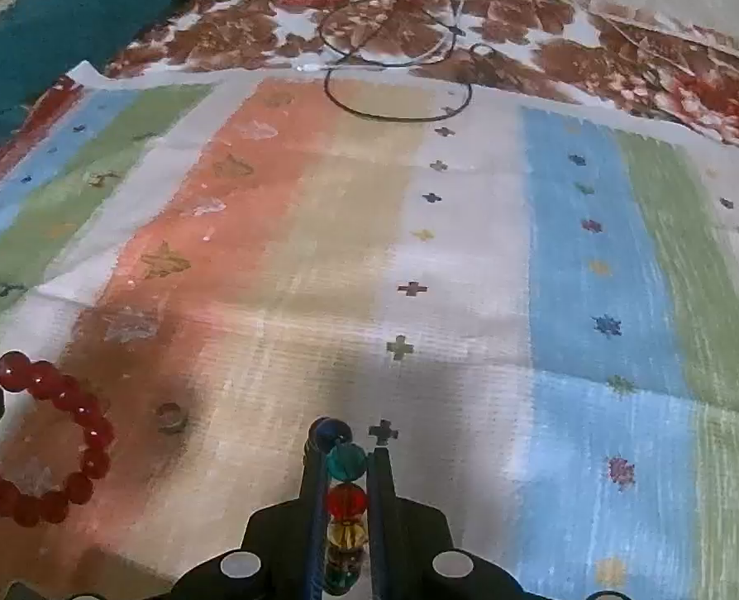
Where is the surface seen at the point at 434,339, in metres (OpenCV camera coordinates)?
(0.041, 0.024, 0.319)

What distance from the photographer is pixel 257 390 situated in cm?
29.9

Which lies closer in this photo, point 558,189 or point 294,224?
point 294,224

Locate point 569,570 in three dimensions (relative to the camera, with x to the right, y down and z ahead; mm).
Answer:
(104, 136, 219)

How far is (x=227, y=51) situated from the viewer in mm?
687

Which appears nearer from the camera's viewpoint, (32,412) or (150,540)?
(150,540)

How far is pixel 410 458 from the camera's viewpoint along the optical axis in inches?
10.53

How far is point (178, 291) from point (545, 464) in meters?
0.273

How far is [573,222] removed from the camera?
0.412 meters

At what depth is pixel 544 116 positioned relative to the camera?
549mm

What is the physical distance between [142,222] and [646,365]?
411 millimetres

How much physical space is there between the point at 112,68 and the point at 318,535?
83.6cm

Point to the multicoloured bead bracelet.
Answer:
(342, 510)

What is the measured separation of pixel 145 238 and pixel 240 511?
0.821ft

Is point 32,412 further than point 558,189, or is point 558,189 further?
point 558,189

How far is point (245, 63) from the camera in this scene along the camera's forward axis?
25.85 inches

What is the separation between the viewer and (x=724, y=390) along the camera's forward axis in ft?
0.957

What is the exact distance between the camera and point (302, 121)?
20.46 inches
